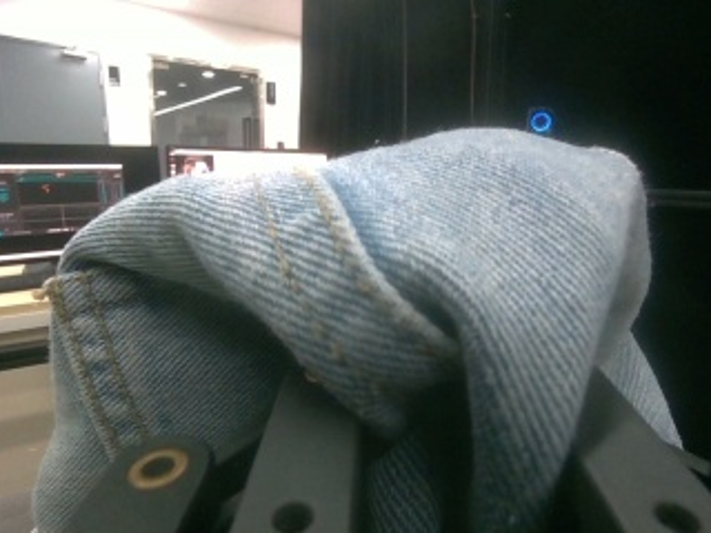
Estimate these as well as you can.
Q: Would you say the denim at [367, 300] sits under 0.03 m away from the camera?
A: No
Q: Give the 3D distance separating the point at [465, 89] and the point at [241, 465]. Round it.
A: Approx. 1.5 m
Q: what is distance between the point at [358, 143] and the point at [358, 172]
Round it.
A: Approx. 1.7 m
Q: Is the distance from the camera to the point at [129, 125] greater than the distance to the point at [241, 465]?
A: Yes
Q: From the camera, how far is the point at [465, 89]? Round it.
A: Approx. 1.4 m
